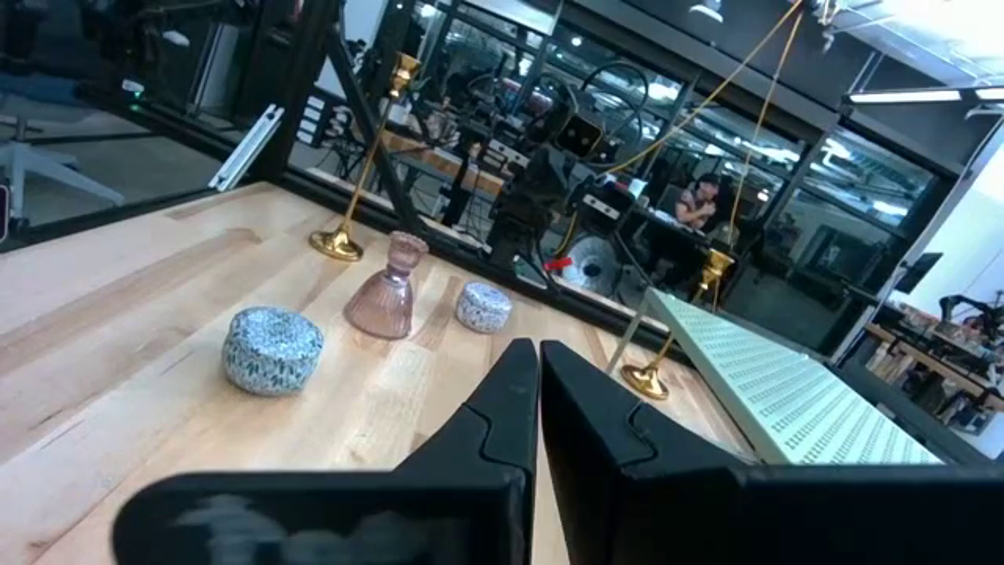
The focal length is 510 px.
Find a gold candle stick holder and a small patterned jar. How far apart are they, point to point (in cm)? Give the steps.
Gold candle stick holder: pixel (333, 242), depth ≈ 62.1 cm
Small patterned jar: pixel (482, 305), depth ≈ 57.5 cm
Gap in the image plane ≈ 19.8 cm
Depth gap = 62.1 − 57.5 = 4.6 cm
Distance = √(gap in the image plane² + depth gap²) = √(19.8² + 4.6²) = 20.3 cm
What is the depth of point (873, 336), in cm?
283.2
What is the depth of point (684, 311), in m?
0.500
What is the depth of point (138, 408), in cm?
29.0
